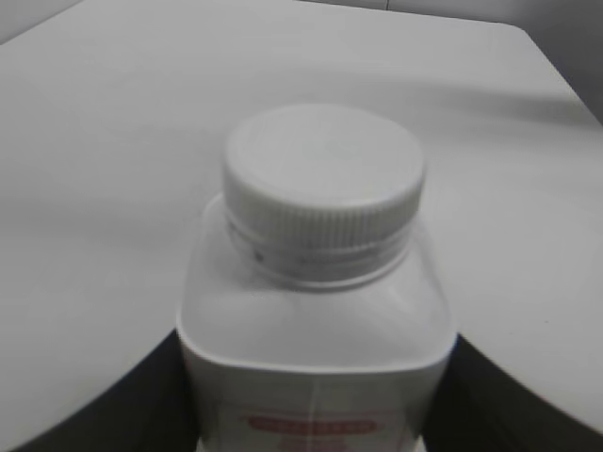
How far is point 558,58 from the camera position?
702 millimetres

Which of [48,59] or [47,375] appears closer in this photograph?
[47,375]

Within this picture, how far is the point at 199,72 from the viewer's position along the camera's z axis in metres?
0.458

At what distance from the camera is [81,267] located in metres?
0.253

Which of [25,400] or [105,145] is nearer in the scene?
[25,400]

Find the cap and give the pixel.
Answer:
[322,180]

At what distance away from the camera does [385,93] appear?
1.502 feet

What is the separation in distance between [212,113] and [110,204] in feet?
0.454

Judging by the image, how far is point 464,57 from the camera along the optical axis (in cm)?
54.8

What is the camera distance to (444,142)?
393 mm

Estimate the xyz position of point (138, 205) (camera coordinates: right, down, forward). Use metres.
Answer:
(-0.104, -0.003, 0.297)

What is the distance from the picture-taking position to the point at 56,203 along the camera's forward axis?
292mm

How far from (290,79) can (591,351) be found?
0.343 meters

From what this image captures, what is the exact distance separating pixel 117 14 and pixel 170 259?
42.3 centimetres

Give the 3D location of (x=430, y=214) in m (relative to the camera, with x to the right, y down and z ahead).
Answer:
(0.087, 0.002, 0.315)

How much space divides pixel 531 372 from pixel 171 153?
0.887ft

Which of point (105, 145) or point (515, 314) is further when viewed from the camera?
point (105, 145)

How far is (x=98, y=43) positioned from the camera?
0.491m
